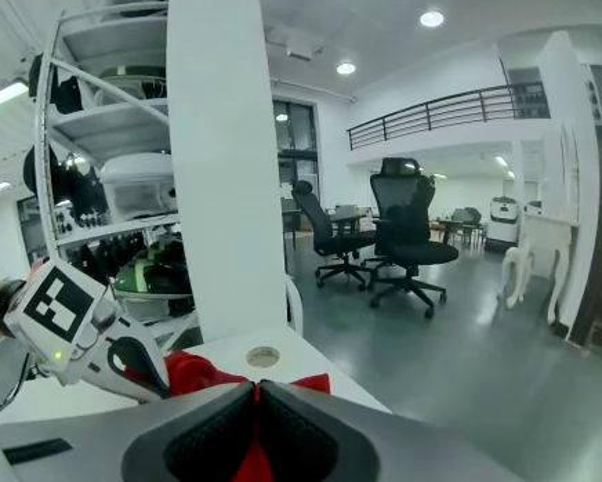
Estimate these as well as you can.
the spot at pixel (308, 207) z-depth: 2118 mm
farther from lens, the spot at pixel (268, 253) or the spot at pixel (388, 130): The spot at pixel (388, 130)
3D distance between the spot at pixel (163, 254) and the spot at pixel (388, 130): 6581 mm
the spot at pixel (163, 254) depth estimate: 960 mm
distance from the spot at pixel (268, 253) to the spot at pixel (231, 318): 223 mm
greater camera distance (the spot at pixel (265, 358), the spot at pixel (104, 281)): The spot at pixel (104, 281)
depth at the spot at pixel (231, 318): 552 mm
